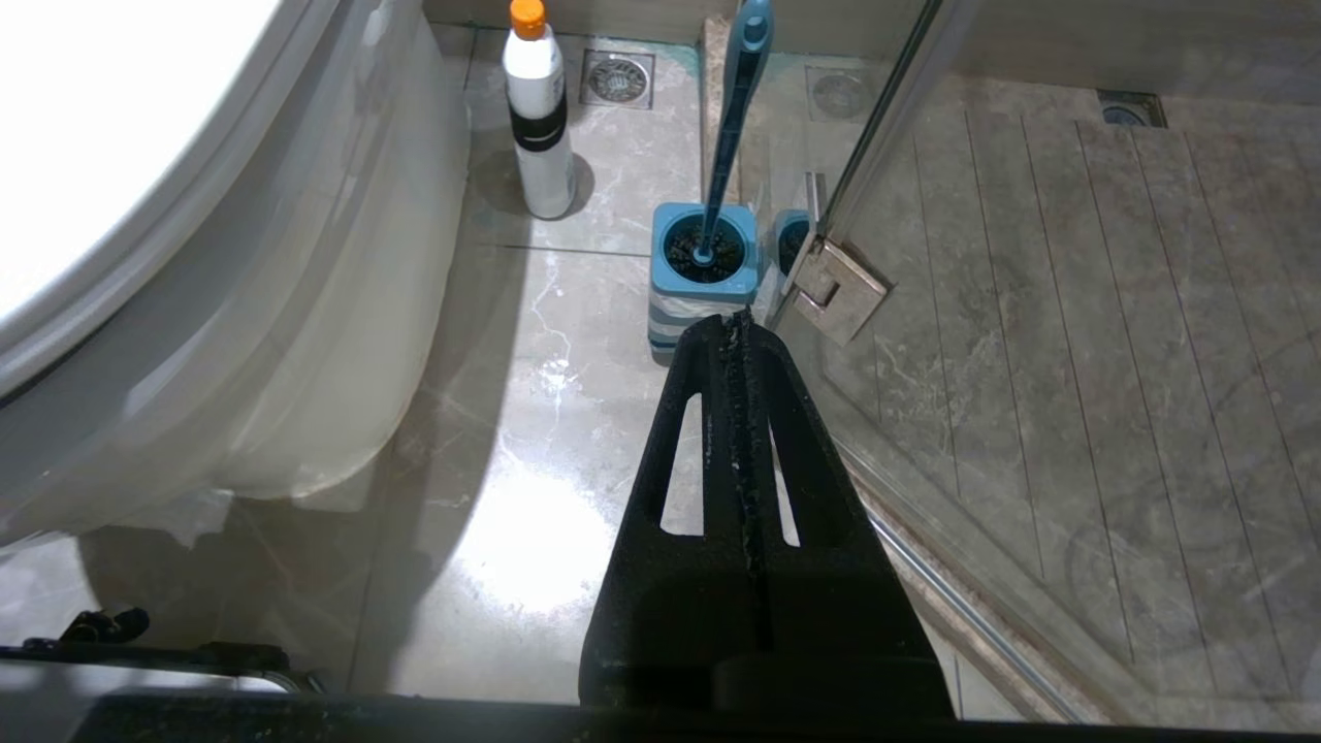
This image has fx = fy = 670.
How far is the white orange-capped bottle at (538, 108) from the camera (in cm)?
69.4
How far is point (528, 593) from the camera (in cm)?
67.0
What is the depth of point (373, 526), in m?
0.687
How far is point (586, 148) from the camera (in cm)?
86.9
